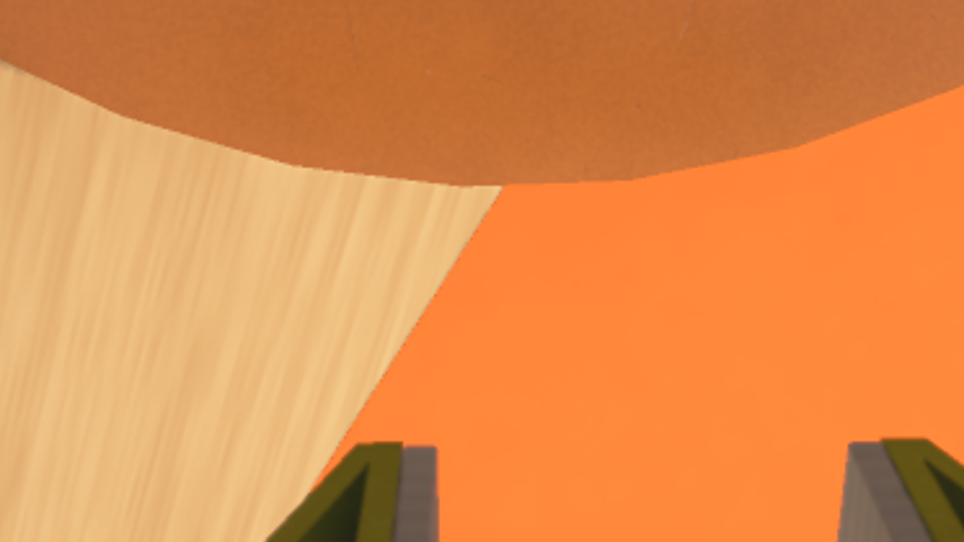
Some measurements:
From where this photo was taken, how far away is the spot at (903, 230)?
173 millimetres, roughly.

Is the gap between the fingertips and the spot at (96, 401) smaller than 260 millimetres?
yes

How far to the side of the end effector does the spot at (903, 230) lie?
48 millimetres to the right, approximately.

